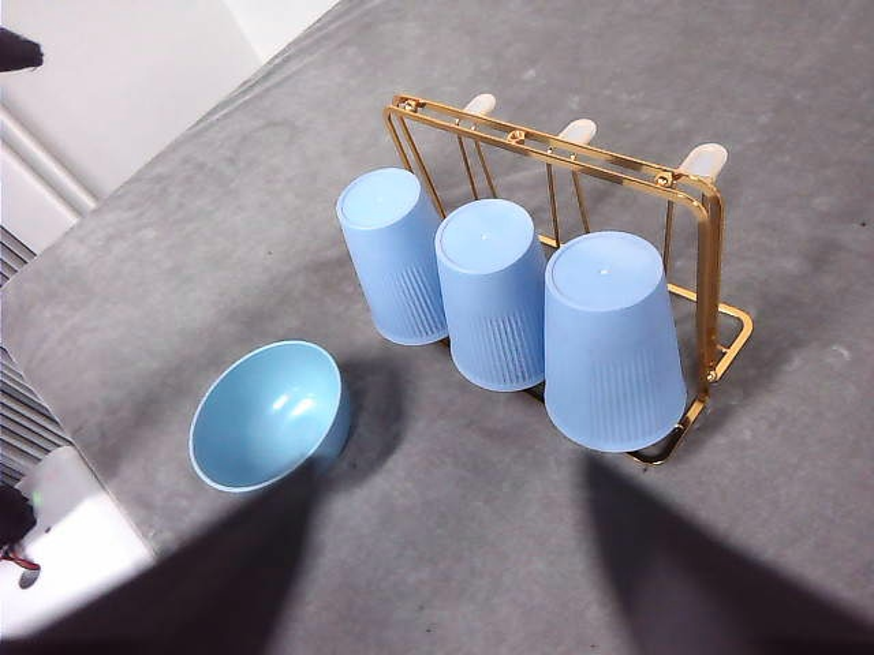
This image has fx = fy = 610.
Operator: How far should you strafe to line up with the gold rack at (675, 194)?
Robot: For the fingers to line up with the gold rack at (675, 194), the hand should shift 105 mm to the right.
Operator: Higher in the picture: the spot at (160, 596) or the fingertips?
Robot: In the picture, the fingertips appear higher than the spot at (160, 596).
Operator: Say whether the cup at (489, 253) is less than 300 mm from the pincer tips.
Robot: Yes.
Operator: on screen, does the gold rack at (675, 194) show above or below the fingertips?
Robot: In the shot, the gold rack at (675, 194) is above the fingertips.
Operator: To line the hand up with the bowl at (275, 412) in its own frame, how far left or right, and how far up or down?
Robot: In the tool frame, pointing the fingers straight at the bowl at (275, 412) calls for a shift of 140 mm to the left and 174 mm down.
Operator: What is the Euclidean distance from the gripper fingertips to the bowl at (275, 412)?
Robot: The gap from the gripper tips to the bowl at (275, 412) is around 402 mm.
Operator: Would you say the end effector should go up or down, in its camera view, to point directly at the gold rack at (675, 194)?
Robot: As shown by the wrist cam, the gripper reaches the gold rack at (675, 194) in aim by moving up.
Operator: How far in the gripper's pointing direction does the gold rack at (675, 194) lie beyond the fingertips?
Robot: Along the tool axis, the gold rack at (675, 194) sits beyond the tool tip by 184 mm.
